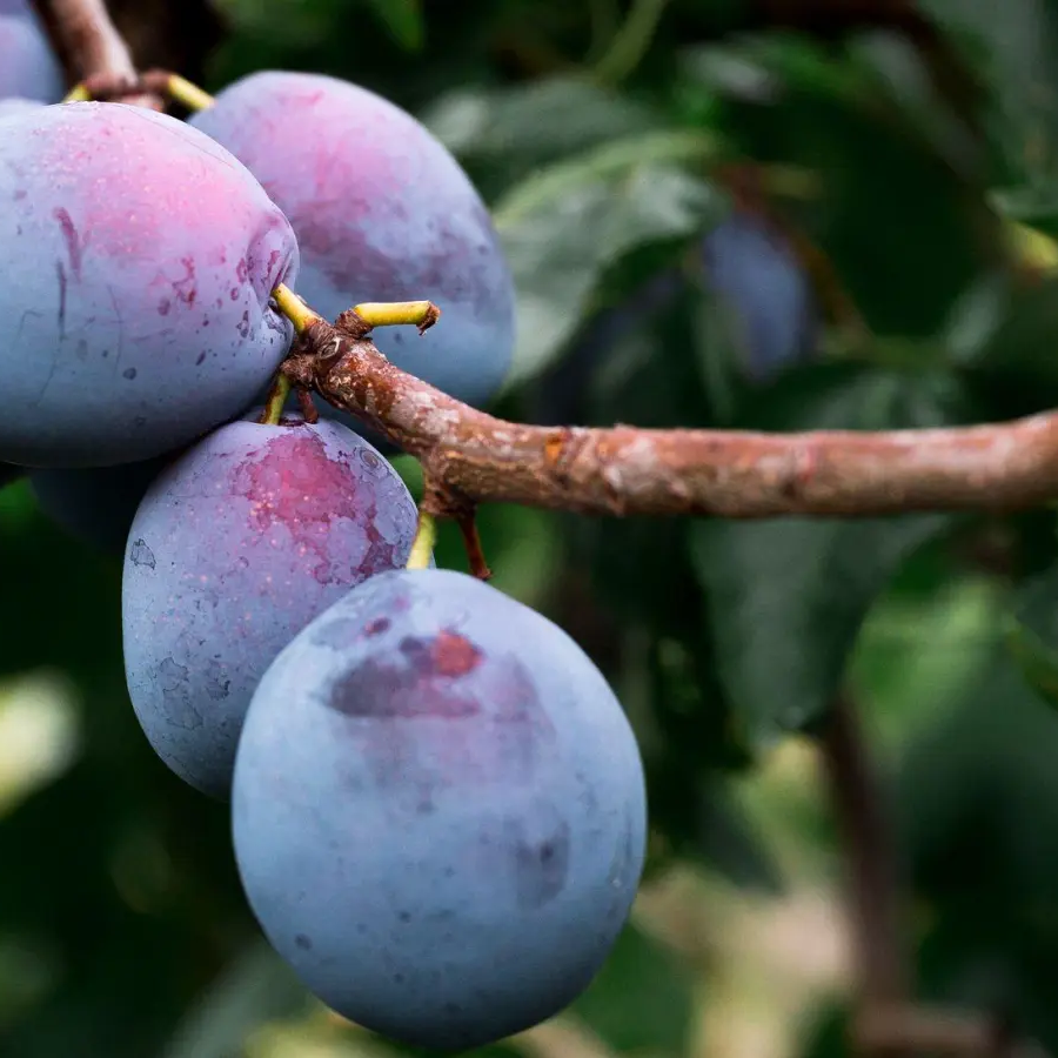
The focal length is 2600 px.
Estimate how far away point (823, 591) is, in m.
0.339
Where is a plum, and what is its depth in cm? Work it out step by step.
Location: (440, 810)
Edge pixels: (397, 573), (477, 1043)
Size in the image = √((477 - 397)² + (1043 - 573)²) = 477 px
Actual size ≈ 4.4 cm
Depth = focal length · actual size / size in the image = 2600 · 4.4 / 477 = 24.0 cm
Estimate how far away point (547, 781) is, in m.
0.240
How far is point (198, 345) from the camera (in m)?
0.253
